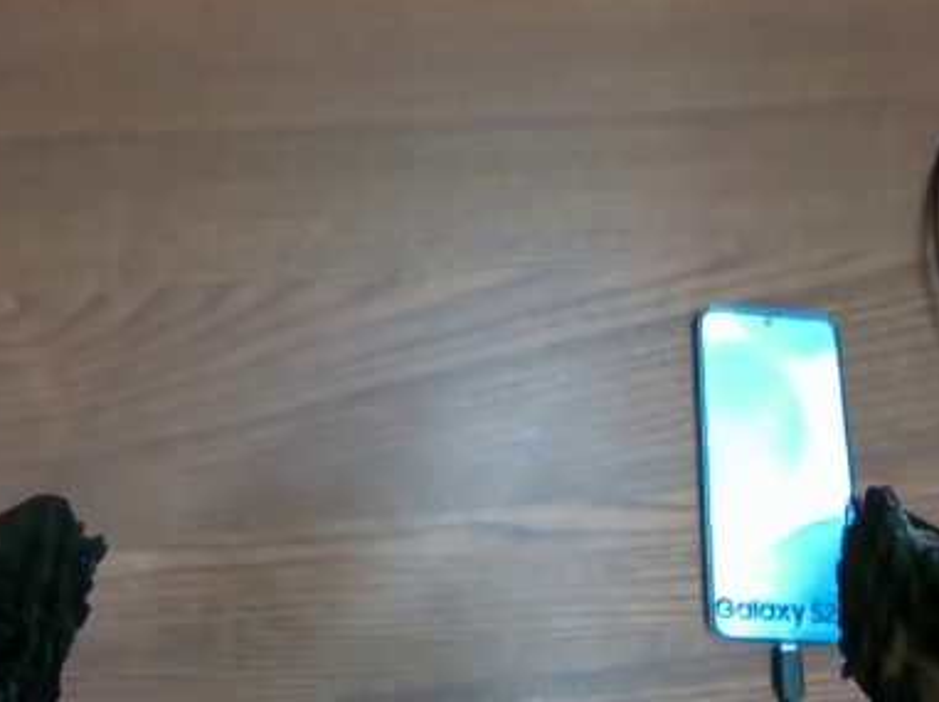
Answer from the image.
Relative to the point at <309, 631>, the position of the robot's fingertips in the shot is higher.
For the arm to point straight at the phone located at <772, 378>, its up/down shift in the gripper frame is 16.1cm down.
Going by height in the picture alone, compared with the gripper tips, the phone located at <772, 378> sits higher.
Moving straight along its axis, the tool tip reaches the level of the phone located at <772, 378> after 26.9cm.
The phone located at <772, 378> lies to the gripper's right.
